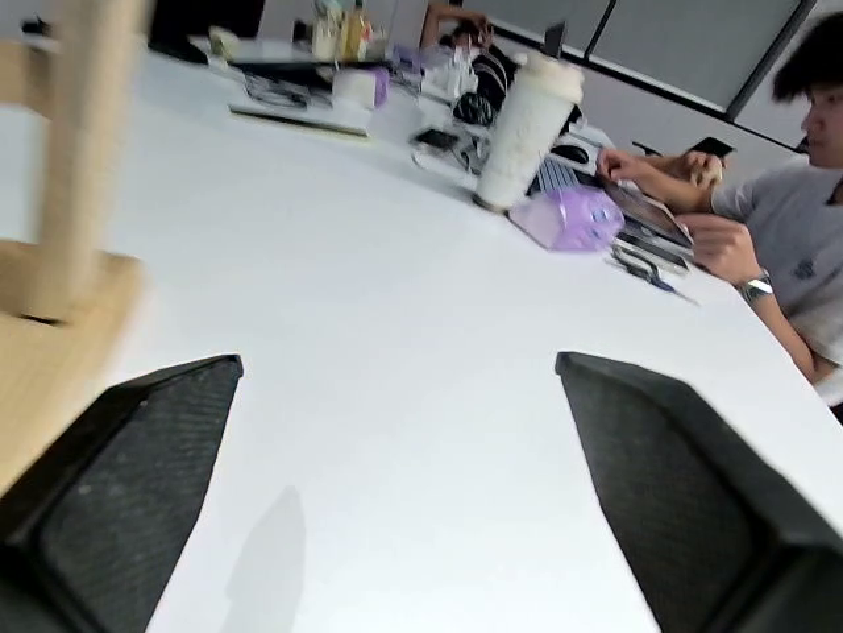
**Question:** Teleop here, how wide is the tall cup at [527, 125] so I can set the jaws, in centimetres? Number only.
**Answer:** 7.8

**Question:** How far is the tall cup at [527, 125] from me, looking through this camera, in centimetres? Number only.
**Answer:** 48.3

